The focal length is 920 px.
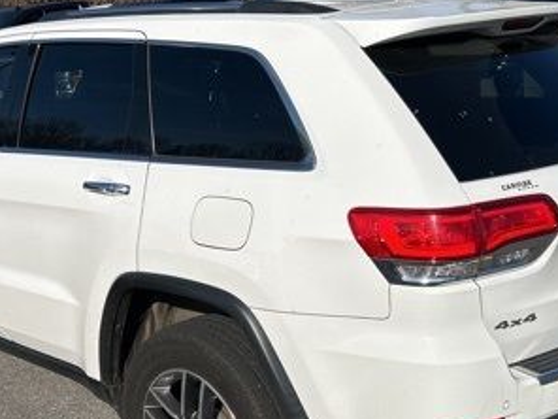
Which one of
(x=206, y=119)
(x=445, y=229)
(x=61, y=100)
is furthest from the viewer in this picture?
(x=61, y=100)

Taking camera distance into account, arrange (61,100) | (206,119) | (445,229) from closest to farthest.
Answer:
(445,229)
(206,119)
(61,100)

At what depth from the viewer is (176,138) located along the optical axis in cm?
305

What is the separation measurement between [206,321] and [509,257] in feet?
3.07

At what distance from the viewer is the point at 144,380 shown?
10.1 feet

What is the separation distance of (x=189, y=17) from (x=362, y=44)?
0.71 m

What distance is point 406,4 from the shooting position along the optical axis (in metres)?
3.27

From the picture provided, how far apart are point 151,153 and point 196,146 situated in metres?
0.20

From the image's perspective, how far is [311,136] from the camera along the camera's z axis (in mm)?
2690

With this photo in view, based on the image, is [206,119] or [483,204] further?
[206,119]

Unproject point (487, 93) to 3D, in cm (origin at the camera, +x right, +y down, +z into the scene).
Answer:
(63, -35, 288)

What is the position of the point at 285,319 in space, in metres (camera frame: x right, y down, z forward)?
(0.02, 0.31, 2.65)

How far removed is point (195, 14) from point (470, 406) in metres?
1.59

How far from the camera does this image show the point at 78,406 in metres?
4.13

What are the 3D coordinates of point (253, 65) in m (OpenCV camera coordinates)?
(-0.08, -0.45, 2.90)

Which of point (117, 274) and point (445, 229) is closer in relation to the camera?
point (445, 229)

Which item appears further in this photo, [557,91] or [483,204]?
[557,91]

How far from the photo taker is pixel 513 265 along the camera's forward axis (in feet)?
8.50

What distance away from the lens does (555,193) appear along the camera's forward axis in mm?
2700

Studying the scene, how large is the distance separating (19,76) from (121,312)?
120 centimetres

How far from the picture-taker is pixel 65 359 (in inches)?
137

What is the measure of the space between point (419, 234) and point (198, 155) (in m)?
0.82

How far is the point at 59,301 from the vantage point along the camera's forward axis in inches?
133
